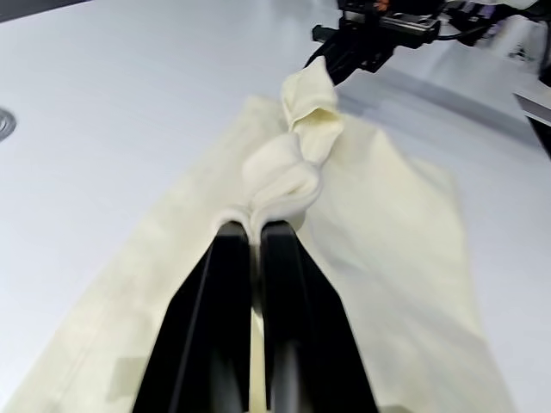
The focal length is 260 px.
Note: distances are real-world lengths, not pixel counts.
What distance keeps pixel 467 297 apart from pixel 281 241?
7.60 inches

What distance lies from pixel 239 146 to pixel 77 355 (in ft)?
0.636

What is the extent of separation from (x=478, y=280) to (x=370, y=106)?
0.263 metres

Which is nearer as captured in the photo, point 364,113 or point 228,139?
point 228,139

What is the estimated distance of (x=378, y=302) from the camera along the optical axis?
0.550 feet

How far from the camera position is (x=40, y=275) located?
14.5 cm

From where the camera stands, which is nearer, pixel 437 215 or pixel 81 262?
pixel 81 262

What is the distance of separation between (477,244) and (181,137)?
0.288 m

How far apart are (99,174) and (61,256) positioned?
0.071 m

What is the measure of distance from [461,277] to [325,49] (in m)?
0.236

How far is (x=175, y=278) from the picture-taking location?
0.520 ft

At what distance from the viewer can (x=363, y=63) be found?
0.256m

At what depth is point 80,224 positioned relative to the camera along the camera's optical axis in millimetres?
169

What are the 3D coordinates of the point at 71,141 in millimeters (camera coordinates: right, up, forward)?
(-166, 63, 211)

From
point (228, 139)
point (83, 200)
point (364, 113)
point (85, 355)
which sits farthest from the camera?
point (364, 113)

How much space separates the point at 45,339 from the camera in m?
0.125

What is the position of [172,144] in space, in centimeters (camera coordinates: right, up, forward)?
(-9.2, 6.6, 23.3)

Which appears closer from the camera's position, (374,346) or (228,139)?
(374,346)

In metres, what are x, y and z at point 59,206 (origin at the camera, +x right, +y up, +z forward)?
(-0.145, 0.008, 0.174)

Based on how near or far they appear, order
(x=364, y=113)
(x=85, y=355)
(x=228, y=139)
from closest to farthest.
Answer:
(x=85, y=355), (x=228, y=139), (x=364, y=113)

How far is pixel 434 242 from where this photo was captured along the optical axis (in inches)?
8.56

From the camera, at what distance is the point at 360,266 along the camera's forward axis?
185mm

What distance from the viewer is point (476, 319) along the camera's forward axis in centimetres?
18.5
